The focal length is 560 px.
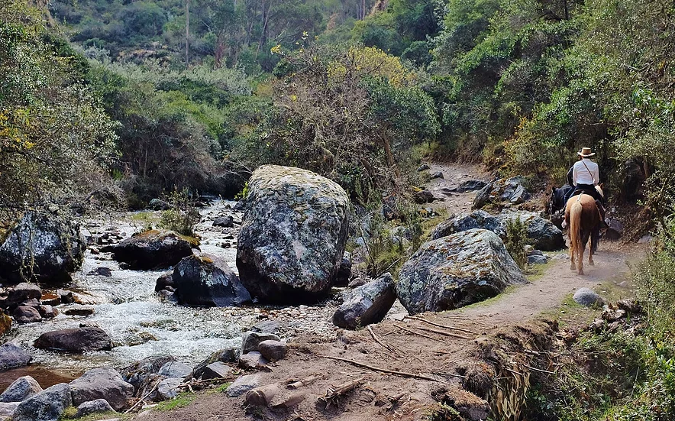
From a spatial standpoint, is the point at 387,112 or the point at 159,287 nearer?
the point at 159,287

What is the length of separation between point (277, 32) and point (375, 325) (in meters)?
71.5

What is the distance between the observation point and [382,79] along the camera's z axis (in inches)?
915

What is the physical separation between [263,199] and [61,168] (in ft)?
14.3

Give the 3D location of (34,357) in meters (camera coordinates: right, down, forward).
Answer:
(-4.79, 2.32, 8.84)

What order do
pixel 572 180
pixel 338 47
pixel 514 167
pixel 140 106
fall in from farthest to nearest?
pixel 140 106, pixel 338 47, pixel 514 167, pixel 572 180

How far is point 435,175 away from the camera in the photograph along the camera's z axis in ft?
92.3

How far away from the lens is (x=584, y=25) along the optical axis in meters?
19.4

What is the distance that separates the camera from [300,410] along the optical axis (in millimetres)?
4715

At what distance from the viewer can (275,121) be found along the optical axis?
72.1ft

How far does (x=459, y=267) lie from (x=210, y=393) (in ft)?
15.6

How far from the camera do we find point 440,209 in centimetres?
1911

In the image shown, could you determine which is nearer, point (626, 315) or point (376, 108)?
point (626, 315)

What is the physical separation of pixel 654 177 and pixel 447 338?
5975 mm

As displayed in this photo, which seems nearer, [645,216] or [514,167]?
[645,216]

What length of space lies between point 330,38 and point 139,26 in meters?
27.2

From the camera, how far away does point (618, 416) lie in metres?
5.25

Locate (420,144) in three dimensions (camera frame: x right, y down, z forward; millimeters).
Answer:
(3719, -2982, 25094)

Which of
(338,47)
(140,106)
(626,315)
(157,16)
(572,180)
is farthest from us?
(157,16)

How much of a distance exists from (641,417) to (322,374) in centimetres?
293

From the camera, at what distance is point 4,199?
421 inches

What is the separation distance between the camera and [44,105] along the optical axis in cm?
1338

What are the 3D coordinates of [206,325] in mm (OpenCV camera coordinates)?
(-2420, 2130, 10328)
